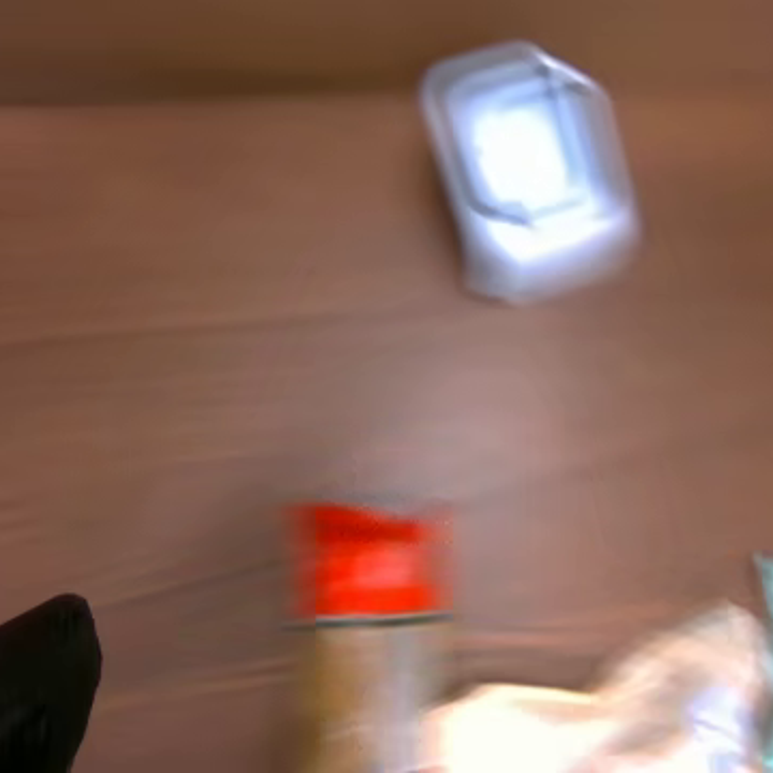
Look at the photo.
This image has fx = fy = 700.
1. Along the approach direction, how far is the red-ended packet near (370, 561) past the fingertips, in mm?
244 mm ahead.
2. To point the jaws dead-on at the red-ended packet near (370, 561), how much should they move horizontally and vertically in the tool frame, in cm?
Go 5.0 cm left and 19.3 cm down.
